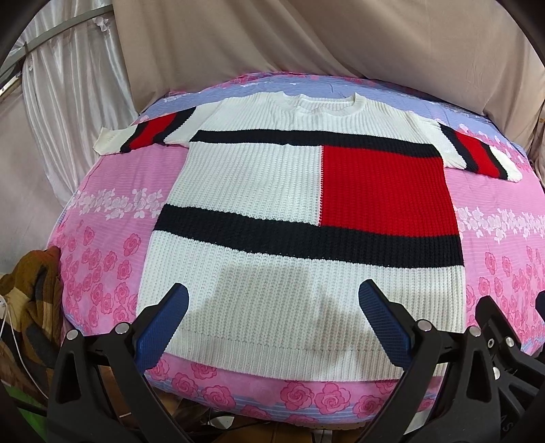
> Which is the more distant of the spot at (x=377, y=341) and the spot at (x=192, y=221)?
The spot at (x=192, y=221) is deeper.
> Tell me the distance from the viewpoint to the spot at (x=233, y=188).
That's 0.273 m.
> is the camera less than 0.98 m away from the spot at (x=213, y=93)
yes
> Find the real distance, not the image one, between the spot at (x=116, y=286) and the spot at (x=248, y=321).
That's roughly 0.200 m.
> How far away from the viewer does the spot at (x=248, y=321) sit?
Close to 0.186 m.
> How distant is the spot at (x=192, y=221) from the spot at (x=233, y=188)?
They're about 0.070 m apart.
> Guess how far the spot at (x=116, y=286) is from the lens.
The depth is 0.228 m.
